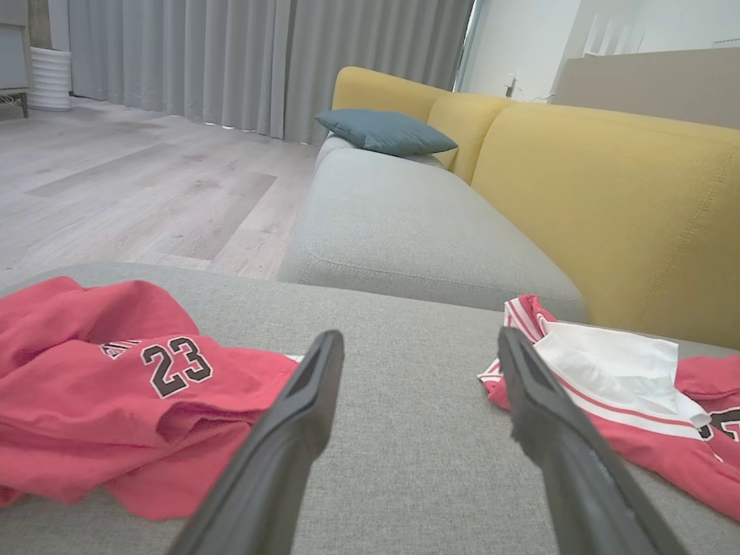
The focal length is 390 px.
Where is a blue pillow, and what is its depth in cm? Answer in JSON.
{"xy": [384, 131], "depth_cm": 160.0}
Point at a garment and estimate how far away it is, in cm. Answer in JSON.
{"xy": [73, 395], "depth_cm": 18.4}
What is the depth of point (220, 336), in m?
0.325
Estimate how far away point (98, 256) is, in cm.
107.7
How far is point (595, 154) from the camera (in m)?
0.868
